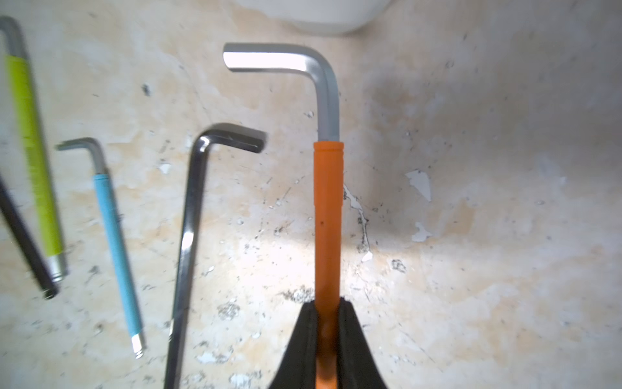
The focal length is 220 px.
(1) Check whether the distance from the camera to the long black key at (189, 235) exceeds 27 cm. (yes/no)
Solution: No.
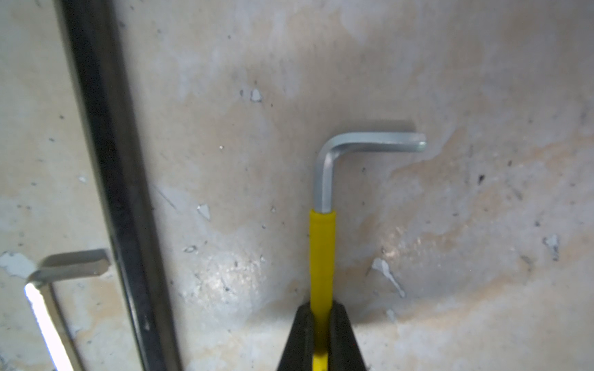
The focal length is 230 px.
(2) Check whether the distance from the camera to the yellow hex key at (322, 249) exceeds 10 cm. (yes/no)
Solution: No.
